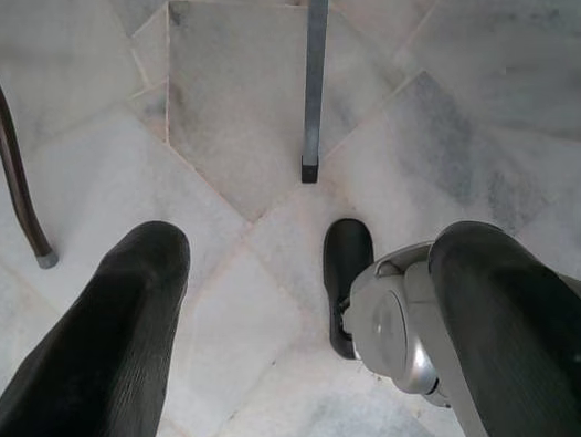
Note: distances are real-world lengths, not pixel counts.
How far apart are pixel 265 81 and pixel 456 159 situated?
29.0 centimetres

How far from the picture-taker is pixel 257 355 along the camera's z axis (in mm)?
619

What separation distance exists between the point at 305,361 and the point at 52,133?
1.570ft

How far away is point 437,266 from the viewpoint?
100 mm

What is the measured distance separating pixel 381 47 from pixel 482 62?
0.145m

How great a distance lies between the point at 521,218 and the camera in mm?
636

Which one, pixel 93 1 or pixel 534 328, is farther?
pixel 93 1

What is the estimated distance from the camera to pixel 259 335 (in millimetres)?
619

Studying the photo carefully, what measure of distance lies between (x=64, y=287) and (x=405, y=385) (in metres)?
0.518

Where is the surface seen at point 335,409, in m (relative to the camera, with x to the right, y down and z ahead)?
(0.063, 0.269, 0.621)

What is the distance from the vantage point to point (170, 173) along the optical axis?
24.39 inches

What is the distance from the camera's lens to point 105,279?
73 millimetres

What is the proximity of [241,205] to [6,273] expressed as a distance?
1.150 feet

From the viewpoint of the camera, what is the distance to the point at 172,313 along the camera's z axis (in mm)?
89

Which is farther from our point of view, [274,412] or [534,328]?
[274,412]

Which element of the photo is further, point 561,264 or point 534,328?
point 561,264

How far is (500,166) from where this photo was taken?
63.6cm

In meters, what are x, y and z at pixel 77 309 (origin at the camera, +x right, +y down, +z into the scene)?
(-0.032, 0.014, 0.066)

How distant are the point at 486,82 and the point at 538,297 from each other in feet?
2.127

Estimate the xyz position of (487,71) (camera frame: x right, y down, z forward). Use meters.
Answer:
(0.279, -0.208, 0.638)

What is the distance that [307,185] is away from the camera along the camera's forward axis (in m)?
0.624
